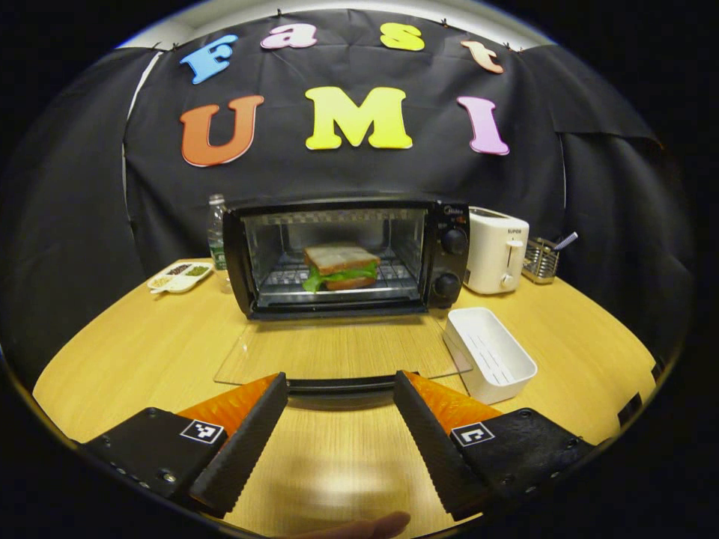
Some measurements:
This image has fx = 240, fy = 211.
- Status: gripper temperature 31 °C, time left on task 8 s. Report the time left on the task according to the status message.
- 8 s
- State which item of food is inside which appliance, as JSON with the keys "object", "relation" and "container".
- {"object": "sandwich", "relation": "in", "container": "toaster oven"}
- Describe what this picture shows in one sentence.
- A two-jawed gripper faces an open black countertop oven holding a sandwich, on a wooden table with other kitchen items and colourful letters on a black curtain behind.
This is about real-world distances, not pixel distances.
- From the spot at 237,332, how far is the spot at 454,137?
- The distance is about 84.5 centimeters.
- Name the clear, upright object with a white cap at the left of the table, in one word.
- Bottle
